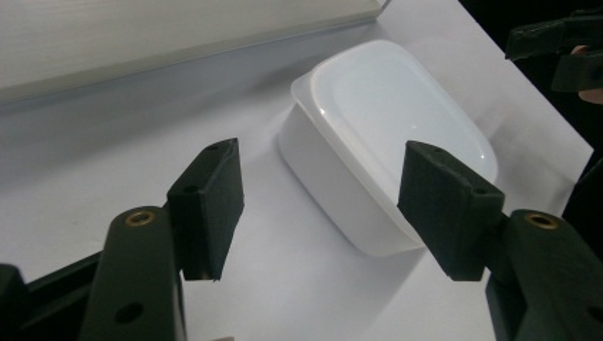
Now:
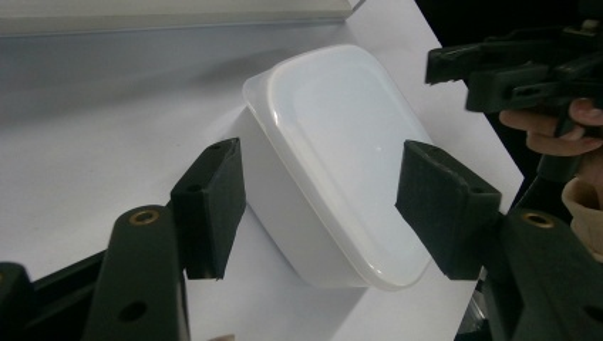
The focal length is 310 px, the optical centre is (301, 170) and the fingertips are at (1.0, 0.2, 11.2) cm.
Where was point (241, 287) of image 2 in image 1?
[299, 265]
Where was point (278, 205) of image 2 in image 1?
[329, 184]
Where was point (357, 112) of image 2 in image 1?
[393, 98]
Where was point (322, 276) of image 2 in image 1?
[375, 245]
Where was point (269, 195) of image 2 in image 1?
[321, 177]
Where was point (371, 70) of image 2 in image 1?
[403, 60]
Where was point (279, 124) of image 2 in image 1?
[325, 115]
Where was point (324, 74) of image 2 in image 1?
[359, 68]
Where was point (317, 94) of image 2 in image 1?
[354, 86]
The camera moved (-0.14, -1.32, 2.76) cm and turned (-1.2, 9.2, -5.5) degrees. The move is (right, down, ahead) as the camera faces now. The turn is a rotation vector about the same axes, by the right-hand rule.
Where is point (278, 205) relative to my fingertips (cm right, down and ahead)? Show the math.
Match in image 1: (329, 184)
Lens distortion: small
Corrected for the turn = (329, 184) rotated by (1.2, -9.2, 5.5) degrees = (278, 178)
Disparity in y = 178 - 205 = -27 px
Pixels from centre = 178 - 170 = 8 px
Depth = (focal length * move down - pixels from centre * move ahead) / disparity = (310 * (-1.32) - 8 * 2.76) / (-27) = (-409.2 - 22.08) / (-27) = -431.28 / (-27) = 16.0 cm
Right of the camera = (x - centre x) * depth / focal length = (278 - 301) * 16.0 / 310 = -1.2 cm
Down from the camera = (y - centre y) * depth / focal length = (205 - 170) * 16.0 / 310 = 1.8 cm
Offset = (right, down, depth) - fingertips = (-1.2, 1.8, 16.0) - (1.0, 0.2, 11.2) = (-2.2, 1.6, 4.8) cm
If I closed now, would that point be between the fingertips? no
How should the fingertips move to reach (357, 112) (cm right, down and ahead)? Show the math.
Match in image 1: (393, 98)
Lens distortion: small
Corrected for the turn = (393, 98) rotated by (1.2, -9.2, 5.5) degrees = (348, 100)
Disparity in y = 100 - 112 = -12 px
Pixels from centre = 100 - 170 = -70 px
Depth = (focal length * move down - pixels from centre * move ahead) / disparity = (310 * (-1.32) - (-70) * 2.76) / (-12) = (-409.2 - (-193.2)) / (-12) = -216 / (-12) = 18.0 cm
Right of the camera = (x - centre x) * depth / focal length = (357 - 301) * 18.0 / 310 = 3.3 cm
Down from the camera = (y - centre y) * depth / focal length = (112 - 170) * 18.0 / 310 = -3.4 cm
Offset = (right, down, depth) - fingertips = (3.3, -3.4, 18.0) - (1.0, 0.2, 11.2) = (2.3, -3.6, 6.8) cm
If I closed now, would that point be between the fingertips? no
